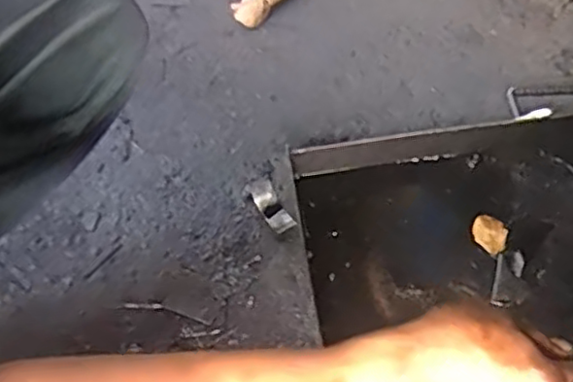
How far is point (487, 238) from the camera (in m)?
0.76
